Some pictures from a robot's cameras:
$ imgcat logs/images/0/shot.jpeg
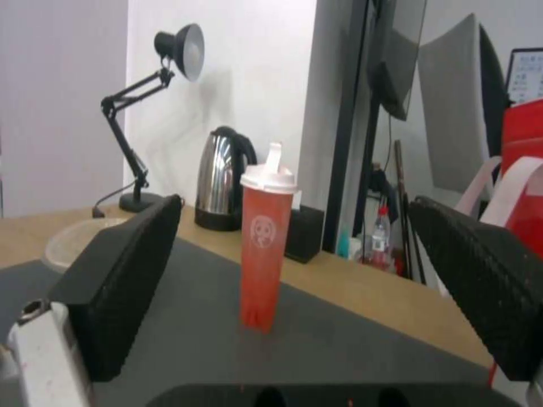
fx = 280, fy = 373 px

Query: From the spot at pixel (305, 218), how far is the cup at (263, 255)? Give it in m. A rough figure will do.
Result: Looks like 0.33 m.
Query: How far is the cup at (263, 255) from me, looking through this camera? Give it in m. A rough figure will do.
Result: Close to 0.41 m.
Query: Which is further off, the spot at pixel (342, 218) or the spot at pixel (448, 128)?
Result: The farther one is the spot at pixel (448, 128).
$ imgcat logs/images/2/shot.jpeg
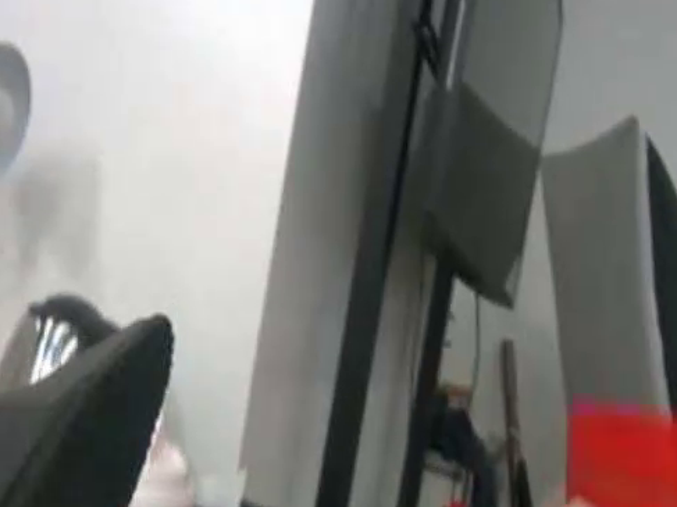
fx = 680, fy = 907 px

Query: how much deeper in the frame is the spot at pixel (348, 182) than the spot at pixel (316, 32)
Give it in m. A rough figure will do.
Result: Estimated 0.15 m.
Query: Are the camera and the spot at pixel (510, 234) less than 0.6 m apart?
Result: No
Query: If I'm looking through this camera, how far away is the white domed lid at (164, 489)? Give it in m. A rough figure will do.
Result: 0.43 m, roughly.
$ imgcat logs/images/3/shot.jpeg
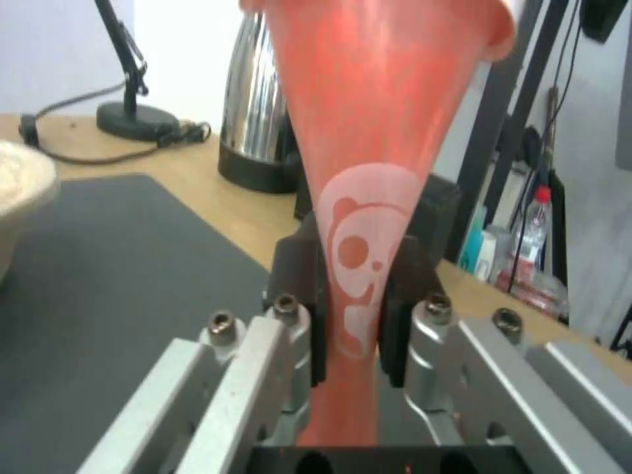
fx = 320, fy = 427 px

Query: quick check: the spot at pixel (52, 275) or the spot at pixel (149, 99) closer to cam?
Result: Going with the spot at pixel (52, 275).
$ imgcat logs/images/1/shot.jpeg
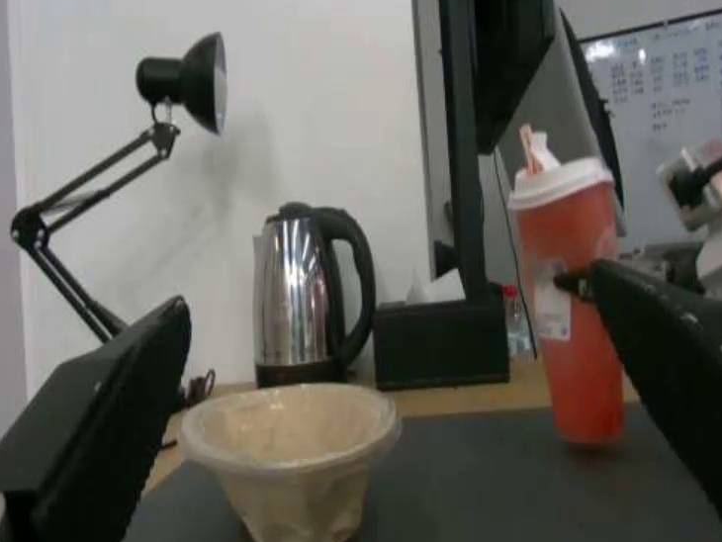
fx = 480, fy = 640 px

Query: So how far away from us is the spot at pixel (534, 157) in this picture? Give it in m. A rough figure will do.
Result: The spot at pixel (534, 157) sits about 0.45 m away.
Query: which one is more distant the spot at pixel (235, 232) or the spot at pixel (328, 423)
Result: The more distant is the spot at pixel (235, 232).
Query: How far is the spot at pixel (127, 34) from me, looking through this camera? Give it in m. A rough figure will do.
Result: About 0.97 m from the camera.
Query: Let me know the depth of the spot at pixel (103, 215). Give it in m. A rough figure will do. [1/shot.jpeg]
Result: 0.98 m or so.
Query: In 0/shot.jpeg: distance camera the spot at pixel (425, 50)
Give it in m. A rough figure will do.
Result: Looks like 1.65 m.
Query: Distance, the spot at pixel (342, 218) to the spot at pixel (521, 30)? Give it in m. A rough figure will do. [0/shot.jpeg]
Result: 2.07 m or so.
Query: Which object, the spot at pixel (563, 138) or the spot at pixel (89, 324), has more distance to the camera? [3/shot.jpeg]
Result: The spot at pixel (563, 138), it's more distant.
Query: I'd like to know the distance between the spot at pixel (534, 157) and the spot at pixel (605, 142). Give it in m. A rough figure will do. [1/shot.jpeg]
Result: Around 1.54 m, point to point.
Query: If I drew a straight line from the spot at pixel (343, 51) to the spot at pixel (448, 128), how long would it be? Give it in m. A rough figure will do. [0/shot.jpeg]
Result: Somewhere around 0.95 m.
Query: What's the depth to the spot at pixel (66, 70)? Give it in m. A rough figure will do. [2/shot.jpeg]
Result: Its depth is about 1.06 m.
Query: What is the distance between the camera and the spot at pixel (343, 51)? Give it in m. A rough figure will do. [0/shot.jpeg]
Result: The depth is 1.02 m.
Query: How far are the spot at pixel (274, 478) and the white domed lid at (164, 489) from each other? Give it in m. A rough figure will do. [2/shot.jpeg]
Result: My estimate is 0.57 m.
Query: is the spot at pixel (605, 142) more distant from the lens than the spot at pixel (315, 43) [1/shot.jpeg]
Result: Yes
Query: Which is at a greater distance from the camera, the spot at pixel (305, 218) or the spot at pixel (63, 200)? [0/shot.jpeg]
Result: The spot at pixel (63, 200), I'd say.
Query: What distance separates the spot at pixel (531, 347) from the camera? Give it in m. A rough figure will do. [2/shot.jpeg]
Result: About 2.84 m from the camera.
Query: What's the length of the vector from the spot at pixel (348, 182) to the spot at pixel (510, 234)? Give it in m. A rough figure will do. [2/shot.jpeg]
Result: Around 0.45 m, point to point.
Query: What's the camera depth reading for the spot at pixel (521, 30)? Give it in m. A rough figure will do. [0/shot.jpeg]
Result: About 2.05 m.
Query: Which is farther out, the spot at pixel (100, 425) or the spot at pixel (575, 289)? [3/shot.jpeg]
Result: That's the spot at pixel (575, 289).
